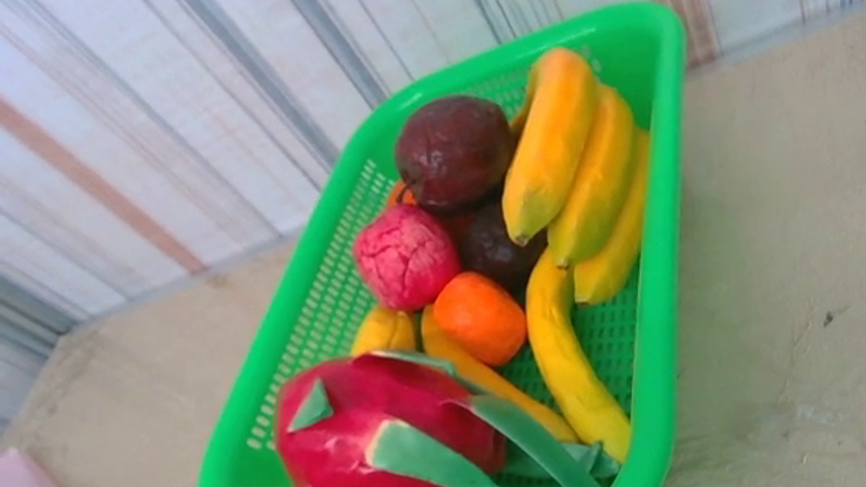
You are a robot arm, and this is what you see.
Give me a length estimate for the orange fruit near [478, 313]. Approximately 5.9 centimeters.
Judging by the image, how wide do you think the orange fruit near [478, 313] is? 4.1 centimeters, roughly.
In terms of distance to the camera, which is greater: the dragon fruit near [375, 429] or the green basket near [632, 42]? The green basket sits farther back.
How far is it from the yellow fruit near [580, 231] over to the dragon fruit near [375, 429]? I get 14.6 centimeters.
